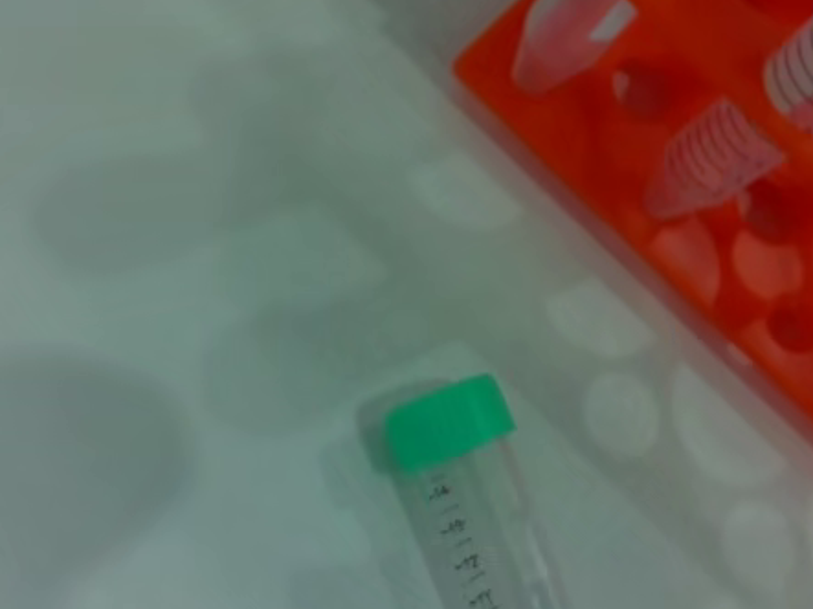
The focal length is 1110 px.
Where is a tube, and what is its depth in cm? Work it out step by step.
Position in the image: (487, 604)
Edge pixels: (440, 598), (550, 561)
Apparent span = √((550 - 440)² + (598 - 561)²) = 116 px
Real span ≈ 2.2 cm
Distance from the camera = focal length × real span / apparent span = 1110 × 2.2 / 116 = 21.1 cm
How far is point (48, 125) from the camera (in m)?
0.193
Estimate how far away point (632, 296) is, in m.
0.223
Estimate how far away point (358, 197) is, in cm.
20.9
